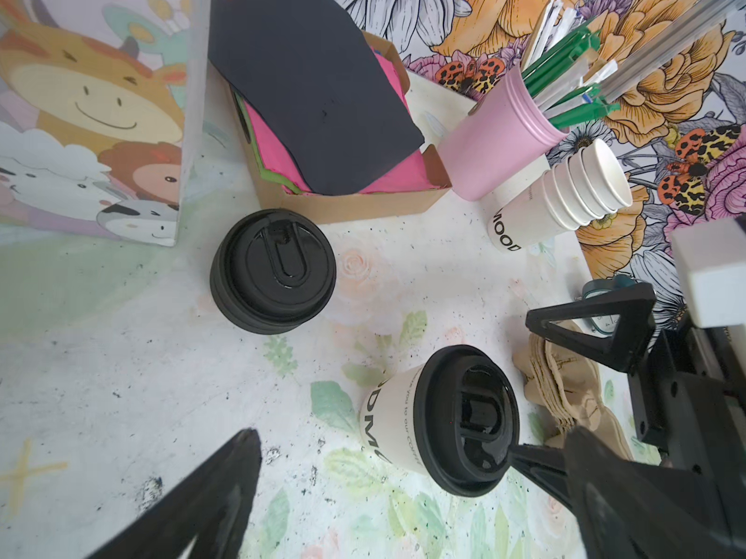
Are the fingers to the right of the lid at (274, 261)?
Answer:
yes
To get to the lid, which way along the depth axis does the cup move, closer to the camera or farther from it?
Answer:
closer
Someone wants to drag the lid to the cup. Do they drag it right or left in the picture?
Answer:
right
